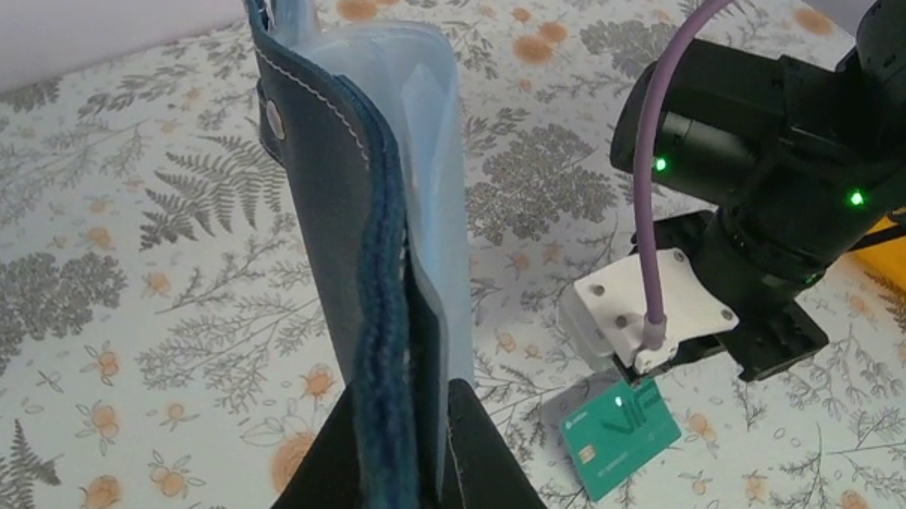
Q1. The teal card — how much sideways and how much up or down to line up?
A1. right by 13.6 cm, then down by 25.4 cm

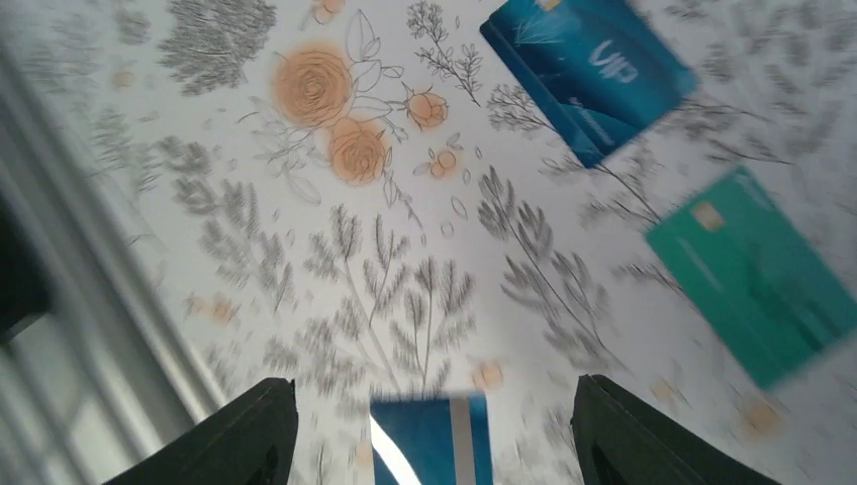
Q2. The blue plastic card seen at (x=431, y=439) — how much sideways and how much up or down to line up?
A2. left by 0.3 cm, then down by 9.2 cm

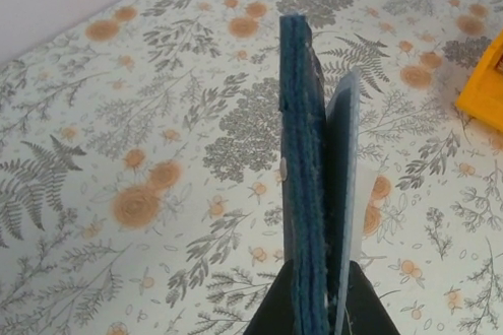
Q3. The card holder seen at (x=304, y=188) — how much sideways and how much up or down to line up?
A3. left by 0.3 cm, then up by 3.8 cm

